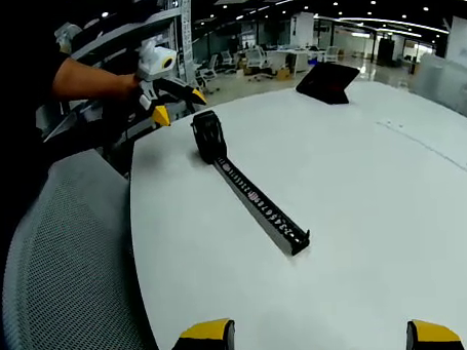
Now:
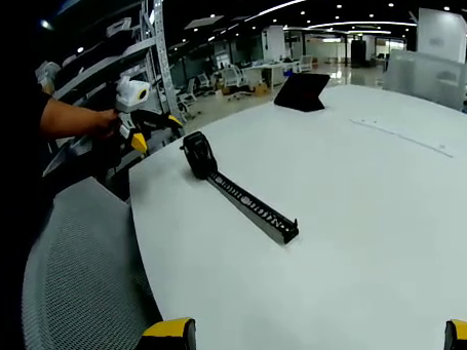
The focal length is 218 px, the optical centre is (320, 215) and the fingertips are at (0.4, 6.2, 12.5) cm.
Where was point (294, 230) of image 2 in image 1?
[304, 242]
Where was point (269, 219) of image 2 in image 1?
[277, 223]
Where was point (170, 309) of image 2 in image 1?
[160, 311]
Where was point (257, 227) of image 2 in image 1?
[262, 229]
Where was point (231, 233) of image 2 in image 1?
[233, 232]
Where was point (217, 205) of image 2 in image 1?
[221, 196]
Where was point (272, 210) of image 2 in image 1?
[282, 214]
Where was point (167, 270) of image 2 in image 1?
[160, 264]
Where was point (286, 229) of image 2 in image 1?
[296, 239]
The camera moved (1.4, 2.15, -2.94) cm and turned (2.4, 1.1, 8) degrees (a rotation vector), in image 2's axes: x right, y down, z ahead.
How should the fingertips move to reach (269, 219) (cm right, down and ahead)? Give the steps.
In image 1: (277, 223)
Lens distortion: small
Without the rotation = (277, 223) rotated by (-2.4, -1.1, -8) degrees = (275, 238)
Parallax in y = 238 - 219 = 19 px
Pixels from centre = 238 - 215 = 23 px
Depth = (focal length * move down - pixels from centre * move ahead) / parallax = (218 * 2.15 - 23 * (-2.94)) / 19 = (468.7 - (-67.62)) / 19 = 536.32 / 19 = 28.2 cm
Right of the camera = (x - centre x) * depth / focal length = (269 - 320) * 28.2 / 218 = -6.6 cm
Down from the camera = (y - centre y) * depth / focal length = (219 - 215) * 28.2 / 218 = 0.5 cm
From the fingertips = (right, down, depth) - fingertips = (-6.6, 0.5, 28.2) - (0.4, 6.2, 12.5) = (-7.0, -5.7, 15.7) cm
Would closing now pinch that exact spot? no
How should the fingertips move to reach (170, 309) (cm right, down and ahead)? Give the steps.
In image 1: (160, 311)
Lens distortion: too large to triangulate
Depth ≈ 19.1 cm
Right of the camera ≈ -17.3 cm
Down from the camera ≈ 10.9 cm
From the fingertips = (right, down, depth) - fingertips = (-17.3, 10.9, 19.1) - (0.4, 6.2, 12.5) = (-17.7, 4.7, 6.6) cm
Would closing now pinch that exact spot? no
